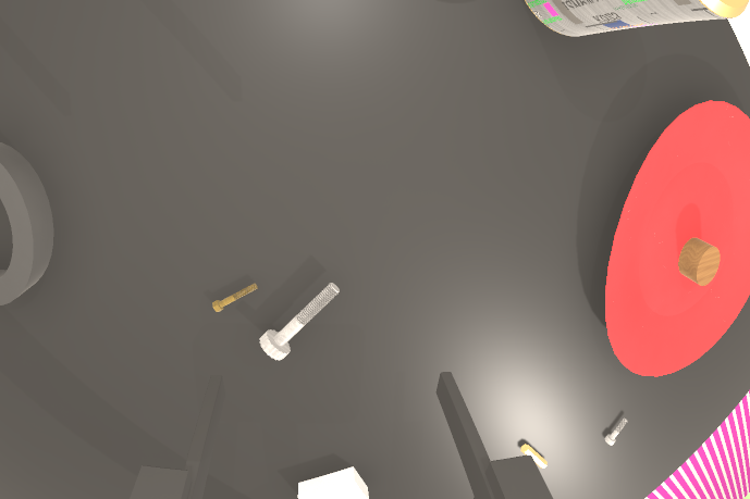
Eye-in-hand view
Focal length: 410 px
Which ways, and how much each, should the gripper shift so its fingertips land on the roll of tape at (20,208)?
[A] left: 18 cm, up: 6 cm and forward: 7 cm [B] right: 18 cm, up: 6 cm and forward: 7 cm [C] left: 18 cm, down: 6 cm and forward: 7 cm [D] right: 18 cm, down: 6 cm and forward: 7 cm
A
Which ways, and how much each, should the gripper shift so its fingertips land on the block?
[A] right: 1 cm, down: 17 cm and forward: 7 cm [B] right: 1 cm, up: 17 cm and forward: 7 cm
A
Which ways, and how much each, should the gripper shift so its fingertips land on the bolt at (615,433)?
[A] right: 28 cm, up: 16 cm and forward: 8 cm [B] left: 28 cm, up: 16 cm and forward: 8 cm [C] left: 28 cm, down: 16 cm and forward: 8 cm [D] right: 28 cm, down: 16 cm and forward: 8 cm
D
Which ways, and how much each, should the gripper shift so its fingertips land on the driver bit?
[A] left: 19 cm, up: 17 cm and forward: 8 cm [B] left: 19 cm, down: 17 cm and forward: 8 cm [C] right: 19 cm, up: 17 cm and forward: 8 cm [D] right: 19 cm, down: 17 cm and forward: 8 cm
D
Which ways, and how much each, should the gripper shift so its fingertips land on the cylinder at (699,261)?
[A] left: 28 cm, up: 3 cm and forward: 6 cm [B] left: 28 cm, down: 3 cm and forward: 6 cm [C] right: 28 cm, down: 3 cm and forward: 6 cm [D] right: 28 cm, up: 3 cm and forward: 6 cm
D
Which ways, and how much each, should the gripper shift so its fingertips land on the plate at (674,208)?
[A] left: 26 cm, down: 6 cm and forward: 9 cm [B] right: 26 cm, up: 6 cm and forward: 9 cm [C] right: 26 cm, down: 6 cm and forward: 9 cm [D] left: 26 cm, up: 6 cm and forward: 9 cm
B
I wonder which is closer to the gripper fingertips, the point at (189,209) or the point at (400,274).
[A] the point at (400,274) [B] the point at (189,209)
A
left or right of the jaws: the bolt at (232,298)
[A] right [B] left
B
